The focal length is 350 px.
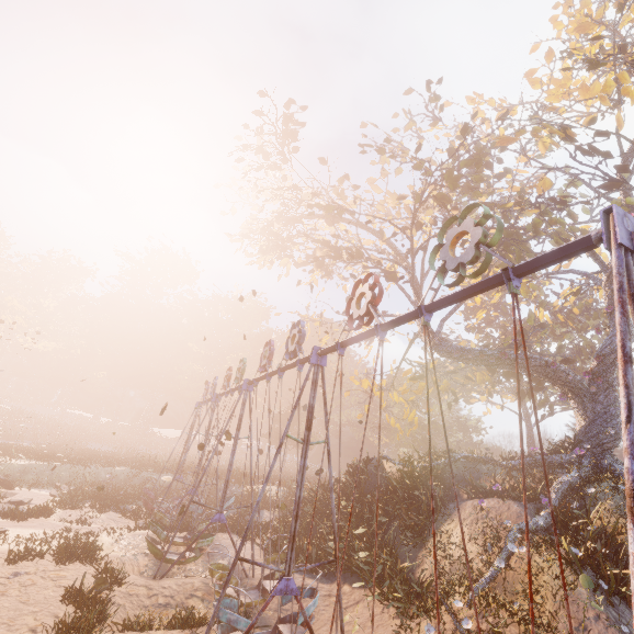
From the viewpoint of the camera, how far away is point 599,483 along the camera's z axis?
12.8 metres

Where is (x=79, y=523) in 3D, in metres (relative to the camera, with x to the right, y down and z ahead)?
(-10.21, 8.87, 15.47)

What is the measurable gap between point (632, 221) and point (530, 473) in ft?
51.8

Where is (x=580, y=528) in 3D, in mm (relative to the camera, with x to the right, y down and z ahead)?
(8235, 6563, 10903)

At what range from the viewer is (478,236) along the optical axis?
14.7 feet

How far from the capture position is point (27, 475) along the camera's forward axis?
75.2 ft

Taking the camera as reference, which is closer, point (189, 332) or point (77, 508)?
point (77, 508)

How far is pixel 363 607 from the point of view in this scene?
35.0 feet

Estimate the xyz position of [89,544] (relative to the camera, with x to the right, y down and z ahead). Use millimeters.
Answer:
(-7308, 7296, 11565)

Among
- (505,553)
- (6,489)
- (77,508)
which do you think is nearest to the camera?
(505,553)

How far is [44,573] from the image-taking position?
9.90 metres

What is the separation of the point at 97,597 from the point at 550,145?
101 feet

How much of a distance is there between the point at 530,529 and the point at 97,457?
3412 cm

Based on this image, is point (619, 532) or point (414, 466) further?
point (414, 466)

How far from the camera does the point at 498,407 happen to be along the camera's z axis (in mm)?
43549

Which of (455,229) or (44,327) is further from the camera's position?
(44,327)

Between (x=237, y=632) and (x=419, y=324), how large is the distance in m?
18.3

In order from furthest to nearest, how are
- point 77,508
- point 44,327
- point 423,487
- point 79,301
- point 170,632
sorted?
point 79,301
point 44,327
point 77,508
point 423,487
point 170,632

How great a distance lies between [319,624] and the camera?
33.5 feet

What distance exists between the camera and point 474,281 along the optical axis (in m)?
24.2

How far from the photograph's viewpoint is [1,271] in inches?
2429

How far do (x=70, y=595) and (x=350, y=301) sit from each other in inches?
369

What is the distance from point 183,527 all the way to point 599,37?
76.8 ft
